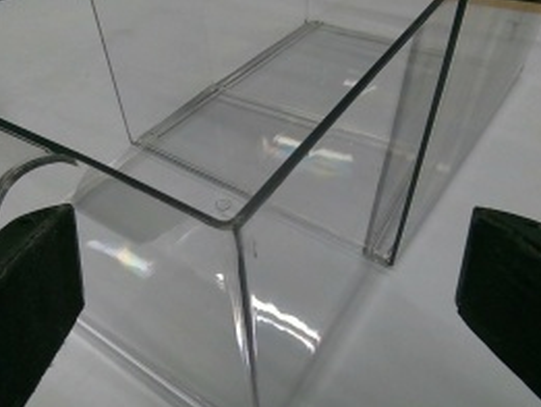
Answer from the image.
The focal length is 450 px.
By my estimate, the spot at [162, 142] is 251 mm from the camera.
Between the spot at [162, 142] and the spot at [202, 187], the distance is 46 mm.
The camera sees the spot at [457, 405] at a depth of 148 mm.
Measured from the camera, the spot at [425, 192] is 180 mm away.
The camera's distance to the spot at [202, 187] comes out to 225 mm.
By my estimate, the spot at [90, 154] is 247 mm from the camera.
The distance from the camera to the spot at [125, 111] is 232 mm.
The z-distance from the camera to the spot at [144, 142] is 250 mm.
